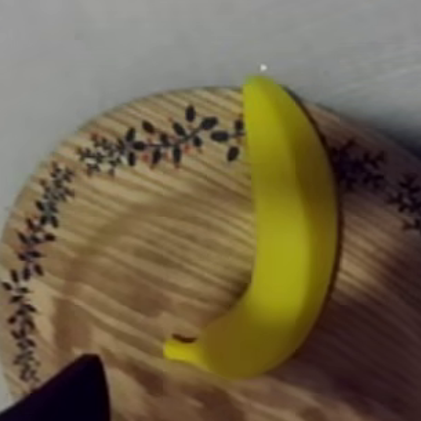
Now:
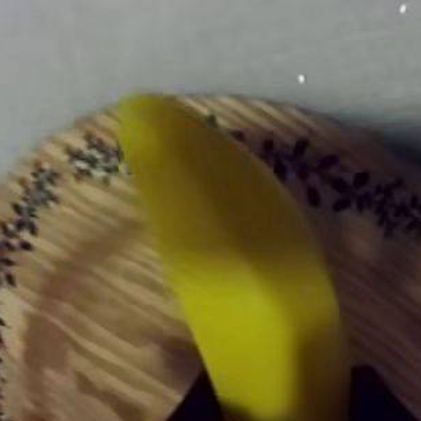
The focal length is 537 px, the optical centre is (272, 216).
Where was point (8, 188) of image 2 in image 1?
[32, 189]
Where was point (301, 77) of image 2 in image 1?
[263, 66]
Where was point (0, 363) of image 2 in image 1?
[34, 347]
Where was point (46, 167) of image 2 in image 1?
[61, 167]
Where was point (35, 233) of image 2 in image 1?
[56, 225]
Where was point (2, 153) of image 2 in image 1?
[23, 161]
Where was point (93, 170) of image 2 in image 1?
[100, 165]
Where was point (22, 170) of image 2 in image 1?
[42, 172]
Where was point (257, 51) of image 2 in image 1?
[224, 48]
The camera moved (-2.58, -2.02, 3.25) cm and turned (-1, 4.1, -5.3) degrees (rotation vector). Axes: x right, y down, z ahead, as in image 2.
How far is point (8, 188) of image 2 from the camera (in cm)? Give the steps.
In image 1: (32, 189)
Lens distortion: too large to triangulate
Depth by eye ≈ 23.5 cm
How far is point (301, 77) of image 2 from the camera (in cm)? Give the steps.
In image 1: (263, 66)
Lens distortion: too large to triangulate
Depth by eye ≈ 20.4 cm
